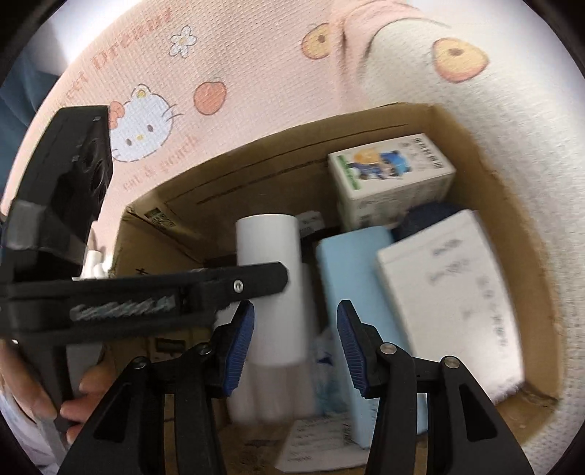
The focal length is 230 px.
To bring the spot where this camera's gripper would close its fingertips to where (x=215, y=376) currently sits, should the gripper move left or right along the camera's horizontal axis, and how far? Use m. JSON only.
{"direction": "left", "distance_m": 0.029}

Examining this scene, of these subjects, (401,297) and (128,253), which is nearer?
(401,297)

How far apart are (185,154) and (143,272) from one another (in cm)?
29.8

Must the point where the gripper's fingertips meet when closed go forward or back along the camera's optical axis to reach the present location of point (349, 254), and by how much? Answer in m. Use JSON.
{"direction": "forward", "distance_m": 0.047}

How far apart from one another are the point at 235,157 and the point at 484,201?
0.666 feet

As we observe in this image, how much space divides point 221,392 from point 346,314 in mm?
66

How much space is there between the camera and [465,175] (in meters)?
0.14

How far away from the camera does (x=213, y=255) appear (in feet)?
0.89

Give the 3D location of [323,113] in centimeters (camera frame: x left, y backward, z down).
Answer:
(-4.5, -29.3, -19.7)

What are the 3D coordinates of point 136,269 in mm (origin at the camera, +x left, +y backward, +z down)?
(149, -177, 23)

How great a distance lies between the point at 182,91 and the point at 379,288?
1.367 ft

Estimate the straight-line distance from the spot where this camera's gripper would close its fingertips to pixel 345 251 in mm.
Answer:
71

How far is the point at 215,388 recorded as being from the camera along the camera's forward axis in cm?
6.2

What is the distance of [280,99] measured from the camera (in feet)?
0.97

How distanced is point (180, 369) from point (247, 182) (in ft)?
0.51

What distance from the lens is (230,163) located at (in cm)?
16.4

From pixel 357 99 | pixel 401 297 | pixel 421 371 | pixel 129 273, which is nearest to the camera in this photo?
pixel 421 371

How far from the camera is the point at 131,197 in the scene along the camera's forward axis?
1.430 ft

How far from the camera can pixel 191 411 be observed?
4.7 centimetres

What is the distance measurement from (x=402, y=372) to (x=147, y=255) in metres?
0.23

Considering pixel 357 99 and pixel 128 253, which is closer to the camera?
pixel 128 253

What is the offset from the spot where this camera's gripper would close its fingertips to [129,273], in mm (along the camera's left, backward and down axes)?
(153, -39, -10)

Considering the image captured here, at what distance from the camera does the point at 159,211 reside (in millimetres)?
184

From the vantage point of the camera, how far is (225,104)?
313mm

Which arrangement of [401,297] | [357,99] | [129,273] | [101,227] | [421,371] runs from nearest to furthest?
[421,371]
[401,297]
[129,273]
[357,99]
[101,227]

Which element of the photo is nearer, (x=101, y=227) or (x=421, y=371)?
(x=421, y=371)

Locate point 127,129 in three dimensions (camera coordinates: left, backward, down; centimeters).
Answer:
(34.6, -32.9, -24.2)
